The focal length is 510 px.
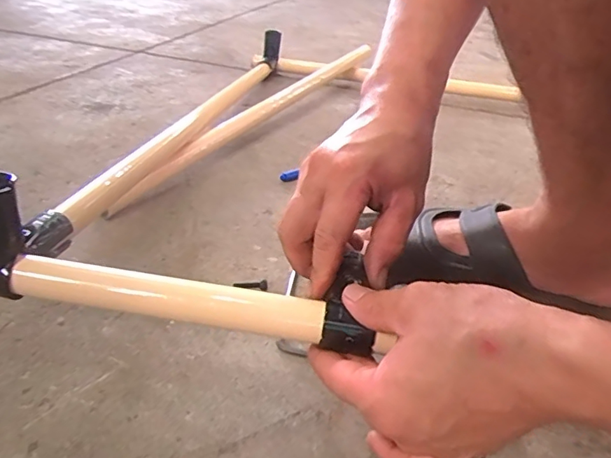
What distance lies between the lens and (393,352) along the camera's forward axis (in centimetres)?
26.4

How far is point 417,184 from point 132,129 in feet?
1.81

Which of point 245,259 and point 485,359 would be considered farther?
point 245,259

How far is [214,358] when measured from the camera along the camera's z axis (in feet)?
1.28

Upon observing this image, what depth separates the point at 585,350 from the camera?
216 millimetres

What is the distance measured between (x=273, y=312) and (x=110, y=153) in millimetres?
465

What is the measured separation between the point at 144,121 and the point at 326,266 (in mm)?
563

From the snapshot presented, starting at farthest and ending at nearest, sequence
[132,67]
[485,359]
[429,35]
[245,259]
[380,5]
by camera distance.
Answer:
[380,5] → [132,67] → [245,259] → [429,35] → [485,359]

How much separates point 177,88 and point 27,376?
71.0 cm

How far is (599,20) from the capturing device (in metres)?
0.28

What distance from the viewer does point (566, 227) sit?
41.2 centimetres

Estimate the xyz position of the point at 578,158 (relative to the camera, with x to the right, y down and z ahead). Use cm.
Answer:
(19.3, -5.0, 37.8)

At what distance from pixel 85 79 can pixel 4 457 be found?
832 millimetres

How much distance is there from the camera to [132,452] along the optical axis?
12.45 inches

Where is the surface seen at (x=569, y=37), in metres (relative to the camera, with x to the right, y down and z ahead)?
(0.150, -0.109, 0.302)

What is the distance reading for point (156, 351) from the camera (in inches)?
15.28

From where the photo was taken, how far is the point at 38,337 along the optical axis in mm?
390

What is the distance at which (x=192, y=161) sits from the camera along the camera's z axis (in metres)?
0.63

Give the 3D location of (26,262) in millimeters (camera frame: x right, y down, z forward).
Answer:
(-191, 23, 337)

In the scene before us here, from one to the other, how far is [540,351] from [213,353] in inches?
9.62

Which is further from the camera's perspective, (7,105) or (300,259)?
(7,105)

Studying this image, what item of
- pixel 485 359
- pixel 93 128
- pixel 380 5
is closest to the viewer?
pixel 485 359

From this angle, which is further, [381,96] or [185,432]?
[381,96]
